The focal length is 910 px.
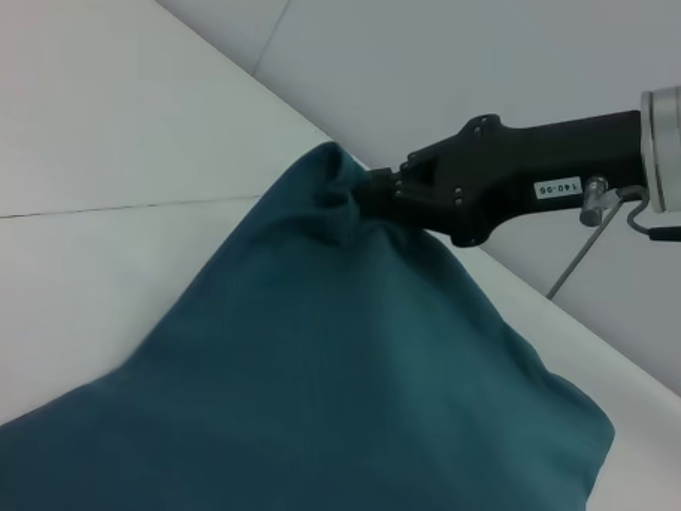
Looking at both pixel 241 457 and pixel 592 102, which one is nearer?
pixel 241 457

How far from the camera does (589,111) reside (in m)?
0.805

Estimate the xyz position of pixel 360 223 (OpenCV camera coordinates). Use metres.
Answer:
(0.013, -0.020, 0.571)

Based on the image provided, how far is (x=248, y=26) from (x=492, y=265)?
370 millimetres

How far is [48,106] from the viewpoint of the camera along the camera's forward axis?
0.626m

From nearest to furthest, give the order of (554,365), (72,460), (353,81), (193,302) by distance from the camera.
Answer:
(72,460), (193,302), (554,365), (353,81)

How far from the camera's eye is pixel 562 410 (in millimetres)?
598

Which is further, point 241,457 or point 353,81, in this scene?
point 353,81

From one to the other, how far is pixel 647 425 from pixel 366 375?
30.3 centimetres

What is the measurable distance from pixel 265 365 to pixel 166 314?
0.190 ft

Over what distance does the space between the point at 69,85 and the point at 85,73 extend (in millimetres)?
42

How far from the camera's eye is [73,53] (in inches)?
29.17

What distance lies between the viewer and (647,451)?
65.6cm

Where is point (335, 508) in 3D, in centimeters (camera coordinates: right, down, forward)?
(-0.2, 11.1, 40.1)

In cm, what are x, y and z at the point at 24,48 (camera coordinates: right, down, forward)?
(-24.4, -16.0, 69.5)

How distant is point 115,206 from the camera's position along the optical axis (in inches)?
21.72

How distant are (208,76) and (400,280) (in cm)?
40.3

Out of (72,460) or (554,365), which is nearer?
(72,460)

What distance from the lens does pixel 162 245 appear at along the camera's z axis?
1.776ft

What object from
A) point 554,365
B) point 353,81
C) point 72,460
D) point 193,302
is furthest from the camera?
point 353,81

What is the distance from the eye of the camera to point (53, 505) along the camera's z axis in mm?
326

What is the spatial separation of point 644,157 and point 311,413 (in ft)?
0.682

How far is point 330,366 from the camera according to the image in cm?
48.7
